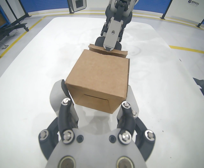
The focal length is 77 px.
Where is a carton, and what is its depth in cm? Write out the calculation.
Pixel: (98, 76)
Edge pixels: (68, 74), (127, 87)
Apparent span = √((127 − 68)² + (87 − 74)²) = 60 px
True span ≈ 7.8 cm
Distance from the camera = focal length × true span ÷ apparent span = 77 × 7.8 ÷ 60 = 10.0 cm
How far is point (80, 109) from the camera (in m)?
0.158
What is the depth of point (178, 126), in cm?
14.3
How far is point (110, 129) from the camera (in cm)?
14.1
